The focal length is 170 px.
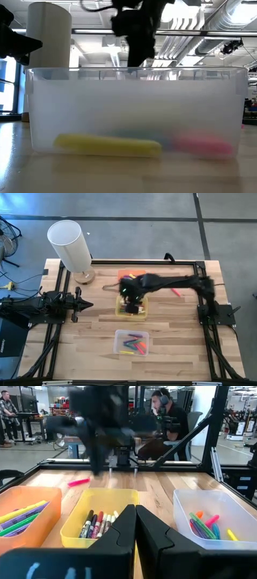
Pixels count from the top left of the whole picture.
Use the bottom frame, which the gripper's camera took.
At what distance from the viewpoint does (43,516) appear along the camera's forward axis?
327mm

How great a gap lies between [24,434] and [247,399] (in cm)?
532.4

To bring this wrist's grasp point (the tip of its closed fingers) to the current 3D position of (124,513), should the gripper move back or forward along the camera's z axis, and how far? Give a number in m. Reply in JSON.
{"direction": "back", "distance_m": 0.018}

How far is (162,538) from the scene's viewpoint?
66mm

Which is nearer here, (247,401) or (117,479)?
(117,479)

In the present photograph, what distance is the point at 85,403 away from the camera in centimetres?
22.4

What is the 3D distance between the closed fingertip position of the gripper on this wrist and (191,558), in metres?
0.068

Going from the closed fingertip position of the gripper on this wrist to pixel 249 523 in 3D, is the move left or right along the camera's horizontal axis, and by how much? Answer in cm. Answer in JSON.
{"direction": "right", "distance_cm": 21.8}

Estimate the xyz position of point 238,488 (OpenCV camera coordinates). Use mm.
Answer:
(489, 28, 787)

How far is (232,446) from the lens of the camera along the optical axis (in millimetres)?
3947

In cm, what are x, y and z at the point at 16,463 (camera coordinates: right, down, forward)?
(-217.7, -36.9, 325.7)

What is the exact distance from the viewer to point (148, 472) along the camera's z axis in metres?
0.745

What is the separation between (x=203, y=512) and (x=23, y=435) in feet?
15.522

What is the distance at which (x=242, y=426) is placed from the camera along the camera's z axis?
4.228 m

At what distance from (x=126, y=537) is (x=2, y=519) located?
0.381m

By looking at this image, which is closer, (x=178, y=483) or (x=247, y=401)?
(x=178, y=483)

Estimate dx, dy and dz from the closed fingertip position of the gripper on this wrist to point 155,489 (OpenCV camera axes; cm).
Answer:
(8.6, 0.2, 47.6)

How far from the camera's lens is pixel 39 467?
29.67 inches

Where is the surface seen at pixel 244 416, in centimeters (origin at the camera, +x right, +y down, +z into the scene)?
(271.9, -155.4, 416.8)

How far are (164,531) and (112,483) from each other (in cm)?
55.9

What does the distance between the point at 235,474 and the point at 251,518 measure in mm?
518

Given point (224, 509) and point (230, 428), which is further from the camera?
point (230, 428)

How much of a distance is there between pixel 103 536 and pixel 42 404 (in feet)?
15.864

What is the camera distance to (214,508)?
434mm

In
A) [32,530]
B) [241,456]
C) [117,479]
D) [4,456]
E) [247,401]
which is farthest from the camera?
[247,401]

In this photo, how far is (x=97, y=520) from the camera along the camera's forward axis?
1.272 ft

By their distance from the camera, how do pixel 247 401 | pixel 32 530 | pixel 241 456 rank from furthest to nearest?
pixel 247 401, pixel 241 456, pixel 32 530
